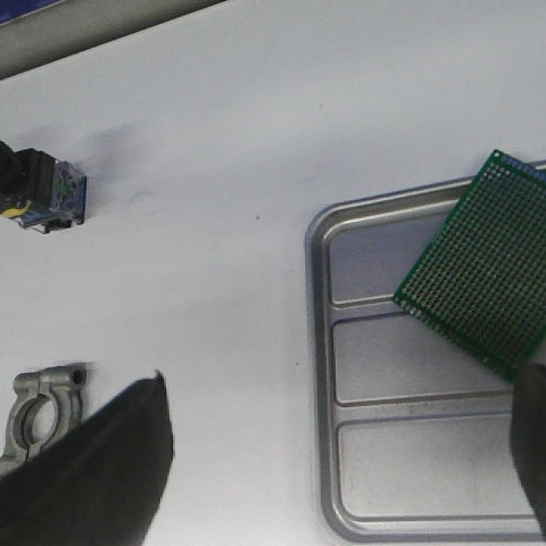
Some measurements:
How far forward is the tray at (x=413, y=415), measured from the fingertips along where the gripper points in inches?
3.9 inches
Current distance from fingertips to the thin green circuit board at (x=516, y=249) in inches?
5.8 inches
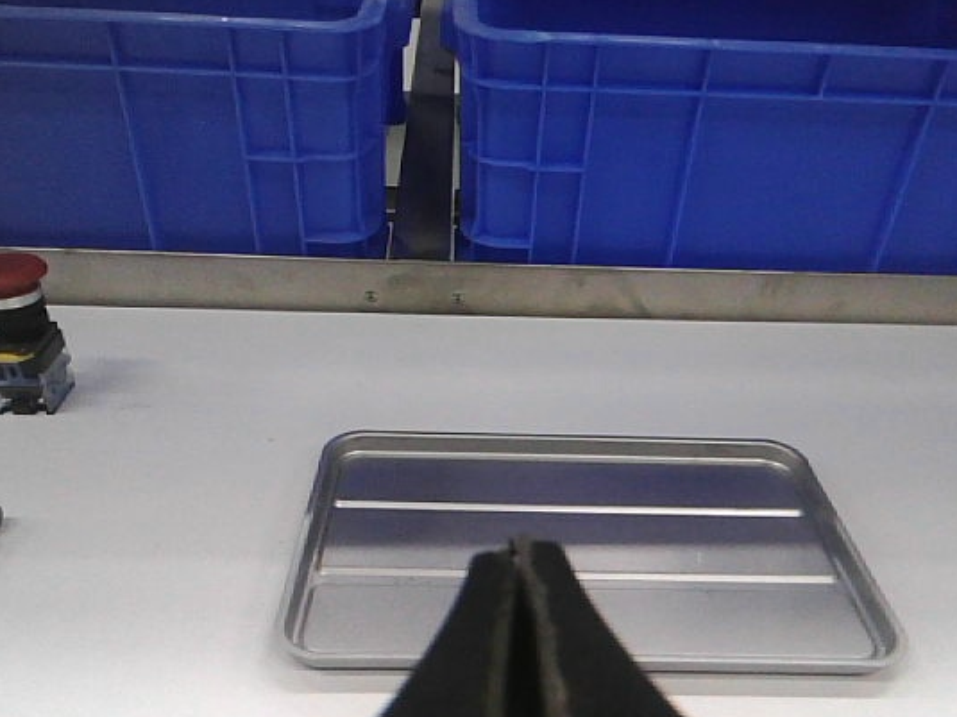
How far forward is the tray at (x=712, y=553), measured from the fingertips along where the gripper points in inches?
9.4 inches
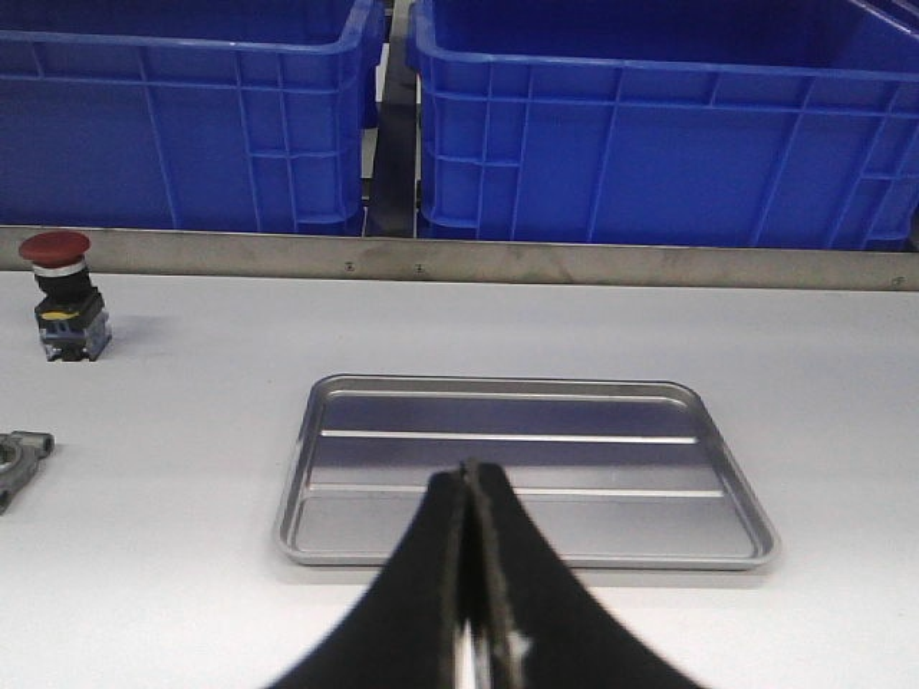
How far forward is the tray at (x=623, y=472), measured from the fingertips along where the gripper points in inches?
9.4 inches
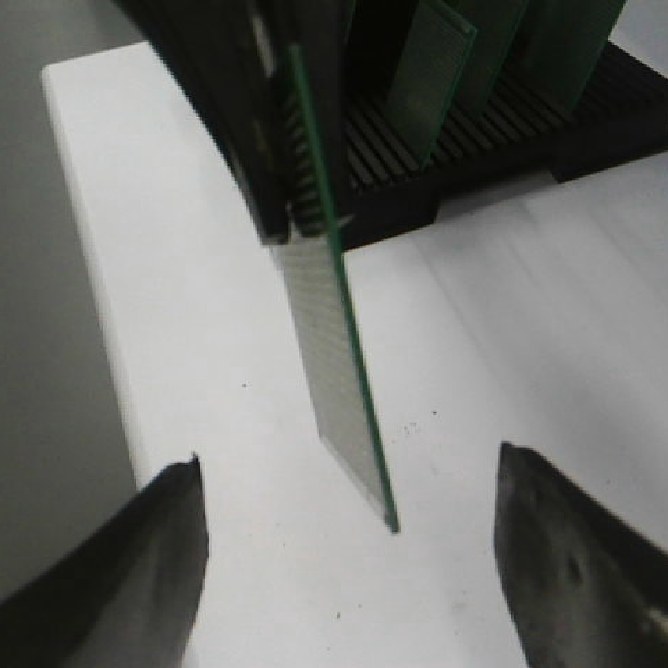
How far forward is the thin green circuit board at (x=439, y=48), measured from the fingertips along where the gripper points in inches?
11.8 inches
